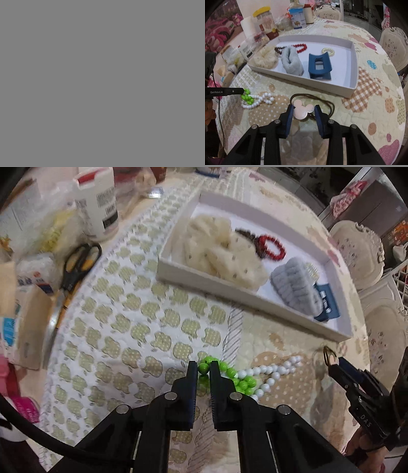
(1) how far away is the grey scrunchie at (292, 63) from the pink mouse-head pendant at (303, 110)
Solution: The straight-line distance between the pink mouse-head pendant at (303, 110) and the grey scrunchie at (292, 63) is 9.4 cm.
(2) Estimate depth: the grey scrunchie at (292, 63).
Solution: The distance from the camera to the grey scrunchie at (292, 63) is 15.3 cm.
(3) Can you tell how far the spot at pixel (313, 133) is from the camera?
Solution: The depth of the spot at pixel (313, 133) is 11.4 cm.
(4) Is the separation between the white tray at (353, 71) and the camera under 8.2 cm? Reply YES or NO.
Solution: NO
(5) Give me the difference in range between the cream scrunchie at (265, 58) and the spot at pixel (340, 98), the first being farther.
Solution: Depth-wise, the cream scrunchie at (265, 58) exceeds the spot at pixel (340, 98) by 6.7 cm.
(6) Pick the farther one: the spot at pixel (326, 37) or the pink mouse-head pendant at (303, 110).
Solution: When the spot at pixel (326, 37) and the pink mouse-head pendant at (303, 110) are compared by camera distance, the farther is the spot at pixel (326, 37).
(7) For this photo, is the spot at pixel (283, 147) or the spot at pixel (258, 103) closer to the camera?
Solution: Looking at the spot at pixel (283, 147) and the spot at pixel (258, 103), the camera sits closer to the spot at pixel (283, 147).
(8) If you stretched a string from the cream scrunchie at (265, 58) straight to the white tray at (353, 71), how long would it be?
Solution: As the crow flies, the cream scrunchie at (265, 58) to the white tray at (353, 71) is 24.1 cm.
